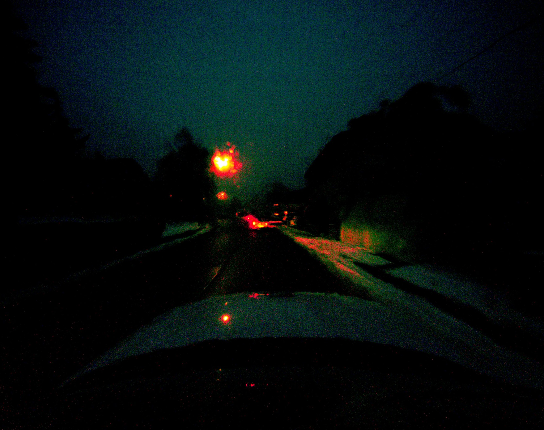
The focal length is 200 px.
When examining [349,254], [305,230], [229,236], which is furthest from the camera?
[305,230]

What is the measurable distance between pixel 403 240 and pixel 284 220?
2334 cm

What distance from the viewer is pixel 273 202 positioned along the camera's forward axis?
196 ft

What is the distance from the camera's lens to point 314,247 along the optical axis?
9.04 meters

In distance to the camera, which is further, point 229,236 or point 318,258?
point 229,236

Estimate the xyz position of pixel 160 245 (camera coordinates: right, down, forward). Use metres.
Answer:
(-5.23, 1.44, 9.23)

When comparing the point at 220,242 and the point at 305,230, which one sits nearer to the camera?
the point at 220,242

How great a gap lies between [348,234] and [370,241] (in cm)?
229

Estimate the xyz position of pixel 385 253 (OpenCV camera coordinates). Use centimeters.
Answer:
(400, 142, 739)

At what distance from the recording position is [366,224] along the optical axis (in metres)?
8.63

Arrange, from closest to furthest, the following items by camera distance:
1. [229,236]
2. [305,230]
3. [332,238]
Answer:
[332,238] → [229,236] → [305,230]

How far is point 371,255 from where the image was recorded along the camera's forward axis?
23.3 feet

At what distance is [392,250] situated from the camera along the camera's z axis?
701cm

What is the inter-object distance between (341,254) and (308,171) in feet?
53.6

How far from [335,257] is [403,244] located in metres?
2.14

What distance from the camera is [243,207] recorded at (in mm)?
73090

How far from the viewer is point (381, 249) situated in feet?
25.3

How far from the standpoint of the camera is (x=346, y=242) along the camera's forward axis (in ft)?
34.3

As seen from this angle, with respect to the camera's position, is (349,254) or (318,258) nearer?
(318,258)

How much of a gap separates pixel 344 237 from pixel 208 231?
12.4m

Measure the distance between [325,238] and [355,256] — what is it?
5.26 m

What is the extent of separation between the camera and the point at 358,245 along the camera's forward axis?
9004 mm

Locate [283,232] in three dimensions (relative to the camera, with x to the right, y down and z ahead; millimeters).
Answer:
(606, 1553, 17246)
